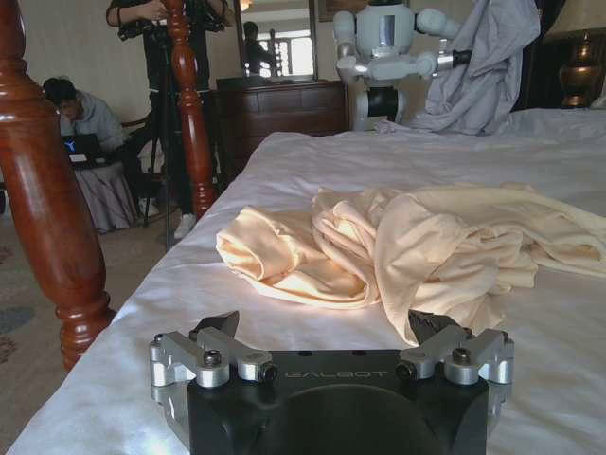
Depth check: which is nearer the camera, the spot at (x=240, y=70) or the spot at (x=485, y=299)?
The spot at (x=485, y=299).
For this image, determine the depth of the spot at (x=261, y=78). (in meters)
3.10 meters.
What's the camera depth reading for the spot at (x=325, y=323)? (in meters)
0.36 meters.
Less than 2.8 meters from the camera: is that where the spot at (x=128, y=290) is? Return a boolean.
True
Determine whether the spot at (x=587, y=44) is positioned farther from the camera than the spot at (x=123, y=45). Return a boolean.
False
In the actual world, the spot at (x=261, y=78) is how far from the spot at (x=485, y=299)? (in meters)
3.10 meters.
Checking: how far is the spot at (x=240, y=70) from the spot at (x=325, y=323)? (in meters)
3.50 meters.
